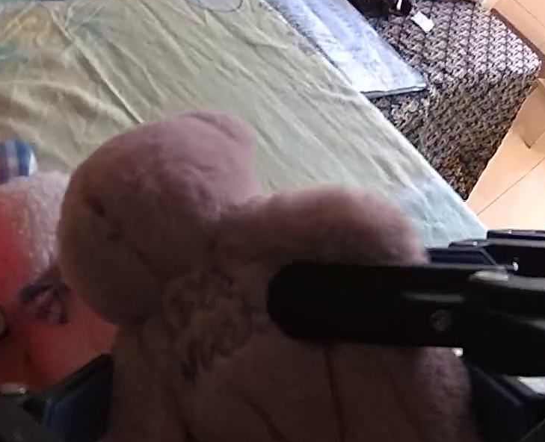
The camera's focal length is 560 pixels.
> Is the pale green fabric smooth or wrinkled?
The pale green fabric is wrinkled.
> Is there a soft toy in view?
Yes, there is a soft toy in view.
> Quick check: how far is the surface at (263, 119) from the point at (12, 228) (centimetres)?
24.6 centimetres.
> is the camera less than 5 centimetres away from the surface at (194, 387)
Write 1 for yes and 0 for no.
0
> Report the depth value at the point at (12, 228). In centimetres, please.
22.5 centimetres.
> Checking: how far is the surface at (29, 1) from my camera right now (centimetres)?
41.5 centimetres.
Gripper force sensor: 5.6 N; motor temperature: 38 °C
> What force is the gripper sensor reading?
5.6 N
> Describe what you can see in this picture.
A pink plush toy fills much of the foreground, with dark gripper parts reaching in from the edges. Behind it is a surface covered in pale green, wrinkled fabric, with another soft item in pink and red at the left. A black-and-white patterned cloth and some light tan floor show at the upper right.
